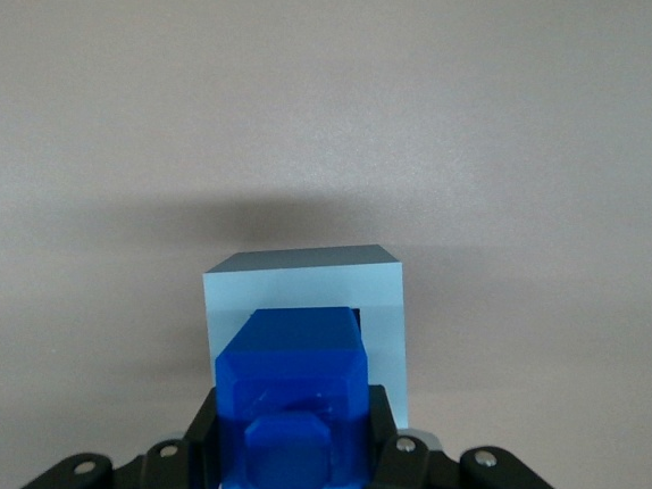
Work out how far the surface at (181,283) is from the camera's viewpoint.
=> 27.8 centimetres
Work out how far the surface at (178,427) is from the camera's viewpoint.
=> 28.7 centimetres
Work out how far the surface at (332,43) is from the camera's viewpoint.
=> 26.7 centimetres
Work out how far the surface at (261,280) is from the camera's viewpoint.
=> 19.9 centimetres
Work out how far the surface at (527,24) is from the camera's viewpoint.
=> 26.8 centimetres
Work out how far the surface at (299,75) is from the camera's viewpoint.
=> 26.8 centimetres
